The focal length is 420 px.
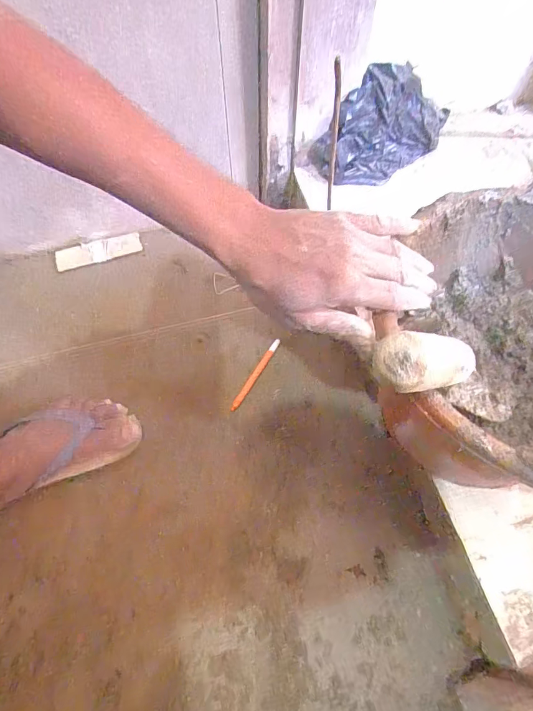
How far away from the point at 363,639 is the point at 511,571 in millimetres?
175

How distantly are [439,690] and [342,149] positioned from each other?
685mm

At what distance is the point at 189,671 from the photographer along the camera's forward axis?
1.511ft

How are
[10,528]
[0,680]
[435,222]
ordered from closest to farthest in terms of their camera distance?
[435,222]
[0,680]
[10,528]

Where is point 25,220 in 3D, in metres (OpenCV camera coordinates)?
(-0.399, -0.224, 0.703)

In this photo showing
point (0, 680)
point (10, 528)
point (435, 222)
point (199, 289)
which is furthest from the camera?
point (199, 289)

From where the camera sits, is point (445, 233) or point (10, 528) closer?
point (445, 233)

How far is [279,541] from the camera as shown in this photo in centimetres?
52.7

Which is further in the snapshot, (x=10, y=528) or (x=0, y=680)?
(x=10, y=528)

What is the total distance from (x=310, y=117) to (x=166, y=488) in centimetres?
56.2

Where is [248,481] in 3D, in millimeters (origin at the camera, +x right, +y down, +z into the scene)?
(-25, 168, 566)

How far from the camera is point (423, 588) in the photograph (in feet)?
1.563

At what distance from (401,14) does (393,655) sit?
78.1 cm

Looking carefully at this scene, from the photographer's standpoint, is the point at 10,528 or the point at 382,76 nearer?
the point at 10,528

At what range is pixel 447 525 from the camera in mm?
495

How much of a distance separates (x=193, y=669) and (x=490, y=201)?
56.4cm

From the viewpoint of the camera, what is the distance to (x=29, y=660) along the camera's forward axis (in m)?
0.446

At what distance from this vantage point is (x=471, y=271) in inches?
17.50

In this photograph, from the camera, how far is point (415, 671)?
449 mm

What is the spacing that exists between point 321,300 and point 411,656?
411 mm

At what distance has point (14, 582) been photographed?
48.1cm

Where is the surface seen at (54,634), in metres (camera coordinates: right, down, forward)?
(-0.232, 0.305, 0.464)

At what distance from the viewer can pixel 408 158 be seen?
0.677m
